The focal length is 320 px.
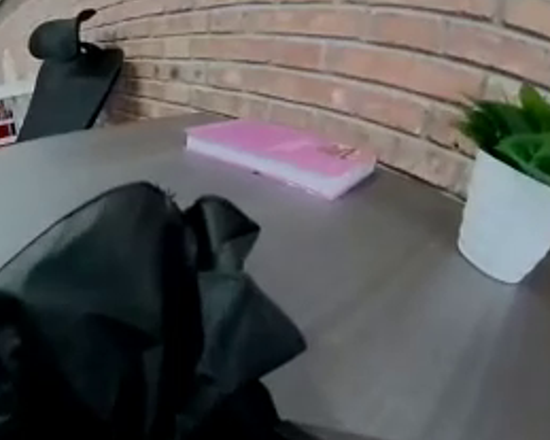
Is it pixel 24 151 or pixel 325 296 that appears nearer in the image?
pixel 325 296

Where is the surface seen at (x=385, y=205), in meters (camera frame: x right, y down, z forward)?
(0.129, -0.018, 0.398)

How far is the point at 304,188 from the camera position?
390 mm

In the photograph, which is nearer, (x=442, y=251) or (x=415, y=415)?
(x=415, y=415)

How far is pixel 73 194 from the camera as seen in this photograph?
0.965ft

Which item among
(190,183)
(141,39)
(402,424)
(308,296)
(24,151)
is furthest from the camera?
(141,39)

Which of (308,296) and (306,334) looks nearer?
(306,334)

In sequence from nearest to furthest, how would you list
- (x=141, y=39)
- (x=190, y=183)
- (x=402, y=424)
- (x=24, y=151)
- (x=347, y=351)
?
1. (x=402, y=424)
2. (x=347, y=351)
3. (x=190, y=183)
4. (x=24, y=151)
5. (x=141, y=39)

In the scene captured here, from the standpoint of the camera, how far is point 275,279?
0.757ft

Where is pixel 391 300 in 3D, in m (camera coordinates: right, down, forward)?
(0.086, 0.055, 0.238)

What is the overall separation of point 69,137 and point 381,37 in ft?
1.759

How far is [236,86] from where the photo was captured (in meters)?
0.676

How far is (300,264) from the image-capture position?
0.255 metres

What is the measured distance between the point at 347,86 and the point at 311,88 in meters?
0.068

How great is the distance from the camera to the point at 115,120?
3.399ft

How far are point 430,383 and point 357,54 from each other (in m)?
0.482

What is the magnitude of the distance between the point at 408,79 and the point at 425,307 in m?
0.364

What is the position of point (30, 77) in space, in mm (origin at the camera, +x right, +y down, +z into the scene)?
(-1425, -975, 1552)

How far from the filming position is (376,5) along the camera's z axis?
46.8cm

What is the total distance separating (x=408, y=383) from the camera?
0.173 meters

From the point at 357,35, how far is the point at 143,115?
2.217ft

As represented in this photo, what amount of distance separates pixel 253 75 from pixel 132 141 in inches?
11.52

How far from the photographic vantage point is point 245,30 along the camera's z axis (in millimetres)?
622
